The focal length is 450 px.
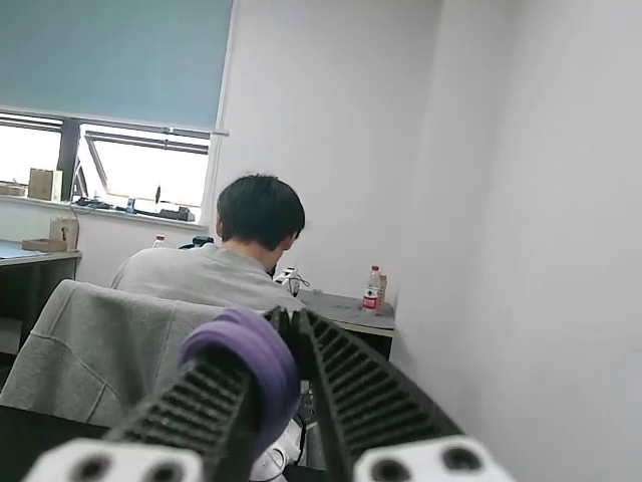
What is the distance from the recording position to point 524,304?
1264 millimetres

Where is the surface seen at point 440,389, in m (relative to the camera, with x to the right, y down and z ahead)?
(0.508, 0.611, 1.828)

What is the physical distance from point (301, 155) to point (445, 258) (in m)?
0.838

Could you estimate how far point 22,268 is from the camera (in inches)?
84.63

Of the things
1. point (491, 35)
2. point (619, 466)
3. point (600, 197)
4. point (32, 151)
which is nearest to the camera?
point (619, 466)

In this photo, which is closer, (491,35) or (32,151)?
(491,35)

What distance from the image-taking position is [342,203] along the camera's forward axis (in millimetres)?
2156

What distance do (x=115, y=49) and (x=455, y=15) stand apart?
165.2cm

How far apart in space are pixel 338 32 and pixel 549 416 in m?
1.827

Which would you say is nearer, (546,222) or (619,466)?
(619,466)

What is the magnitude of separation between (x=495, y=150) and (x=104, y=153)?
1.901 metres

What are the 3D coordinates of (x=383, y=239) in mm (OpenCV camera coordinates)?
(323, 12, 2110)

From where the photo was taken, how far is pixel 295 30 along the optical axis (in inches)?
86.28

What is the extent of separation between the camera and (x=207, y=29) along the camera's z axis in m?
2.256

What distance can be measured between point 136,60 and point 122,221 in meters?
0.815

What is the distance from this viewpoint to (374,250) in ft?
6.963

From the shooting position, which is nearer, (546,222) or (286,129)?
(546,222)

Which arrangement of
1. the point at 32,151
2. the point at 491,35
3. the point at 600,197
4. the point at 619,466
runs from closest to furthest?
the point at 619,466 < the point at 600,197 < the point at 491,35 < the point at 32,151

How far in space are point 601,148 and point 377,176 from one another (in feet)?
3.808

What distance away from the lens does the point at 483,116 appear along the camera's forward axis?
1874 mm

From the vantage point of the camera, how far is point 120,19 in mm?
2303

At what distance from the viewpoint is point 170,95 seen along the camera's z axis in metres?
2.289

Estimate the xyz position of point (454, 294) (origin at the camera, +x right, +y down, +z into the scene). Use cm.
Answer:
(57.1, 23.5, 184.5)
